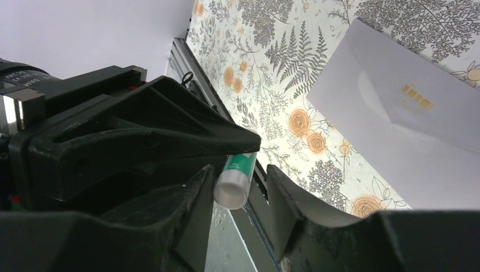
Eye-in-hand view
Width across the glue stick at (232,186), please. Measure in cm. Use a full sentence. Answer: The true width of the glue stick at (232,186) is 1.8 centimeters.
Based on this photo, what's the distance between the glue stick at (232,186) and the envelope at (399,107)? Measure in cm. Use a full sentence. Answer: The segment joining the glue stick at (232,186) and the envelope at (399,107) has a length of 20.1 centimeters.
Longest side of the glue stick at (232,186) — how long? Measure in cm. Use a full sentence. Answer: The maximum extent of the glue stick at (232,186) is roughly 3.5 centimeters.
